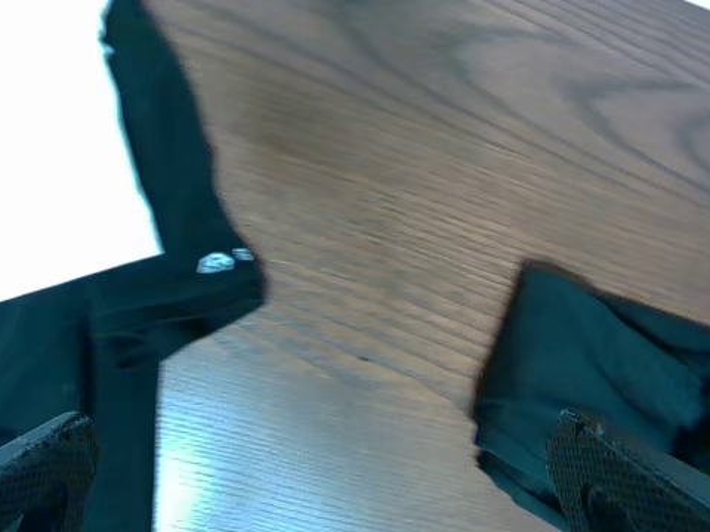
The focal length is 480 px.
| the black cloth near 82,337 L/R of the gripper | Left |
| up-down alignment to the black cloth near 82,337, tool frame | Down: 3.6 inches |
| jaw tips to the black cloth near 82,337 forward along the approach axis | 6.6 inches |
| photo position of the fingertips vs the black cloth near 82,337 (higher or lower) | Lower |
